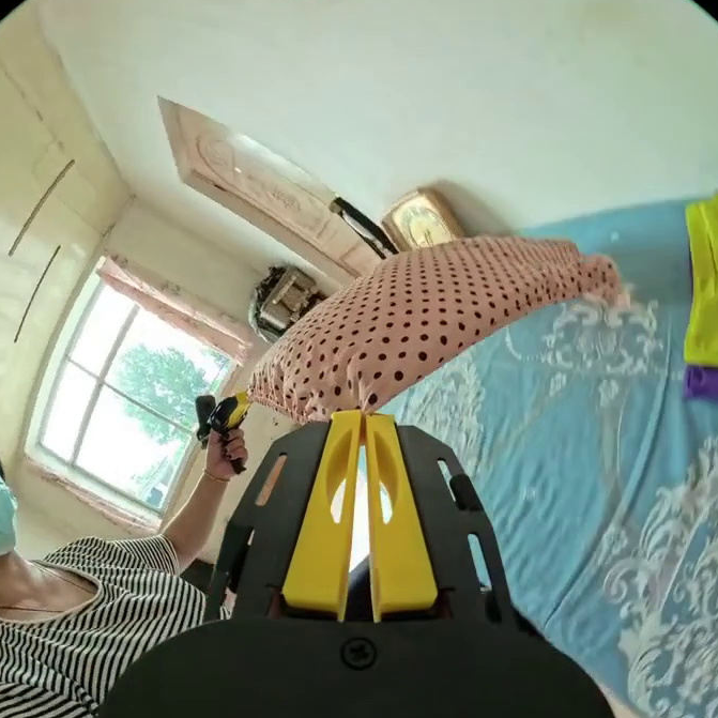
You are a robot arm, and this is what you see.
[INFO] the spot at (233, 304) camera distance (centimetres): 355.1
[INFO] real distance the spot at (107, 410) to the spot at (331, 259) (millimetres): 3537
